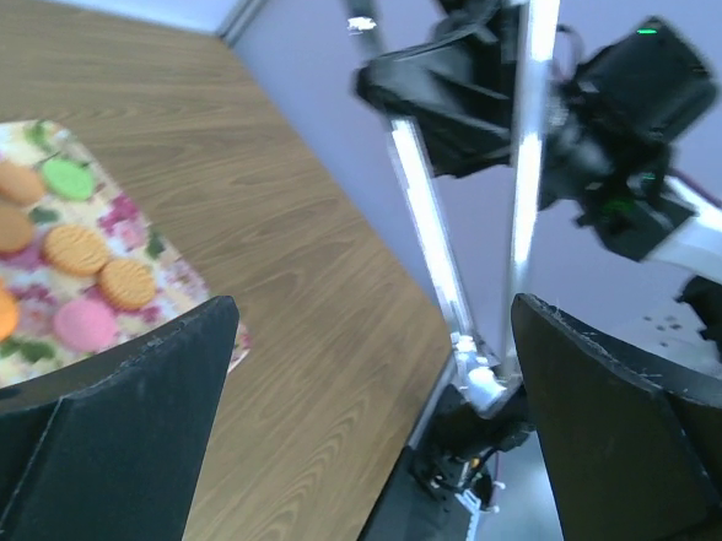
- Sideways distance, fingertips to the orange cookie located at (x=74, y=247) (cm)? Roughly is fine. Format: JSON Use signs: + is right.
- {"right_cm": -25}
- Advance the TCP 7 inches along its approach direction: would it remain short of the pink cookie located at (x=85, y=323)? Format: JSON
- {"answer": false}
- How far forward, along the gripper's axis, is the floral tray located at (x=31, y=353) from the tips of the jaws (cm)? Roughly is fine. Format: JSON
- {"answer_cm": 8}
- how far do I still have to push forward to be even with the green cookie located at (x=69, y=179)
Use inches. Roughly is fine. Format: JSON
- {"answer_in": 10}
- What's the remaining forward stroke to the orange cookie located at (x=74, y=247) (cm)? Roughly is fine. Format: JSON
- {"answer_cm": 18}
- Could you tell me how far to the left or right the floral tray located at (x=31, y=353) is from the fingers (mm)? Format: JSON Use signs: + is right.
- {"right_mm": -245}
